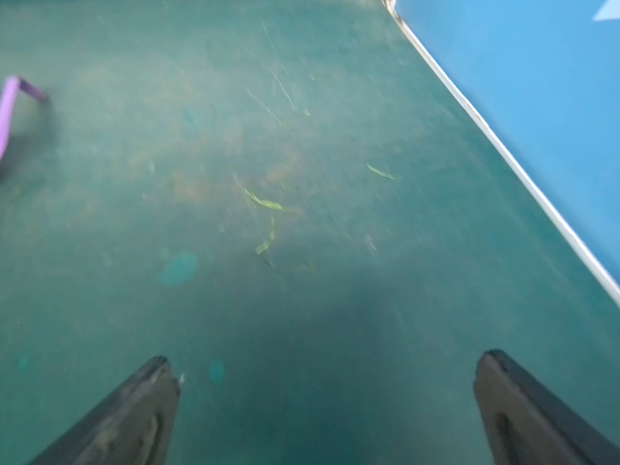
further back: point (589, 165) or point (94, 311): point (589, 165)
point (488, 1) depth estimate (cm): 25.8
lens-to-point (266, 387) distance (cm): 15.9
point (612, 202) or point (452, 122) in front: point (612, 202)
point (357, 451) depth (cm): 15.1
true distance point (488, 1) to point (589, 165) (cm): 15.9
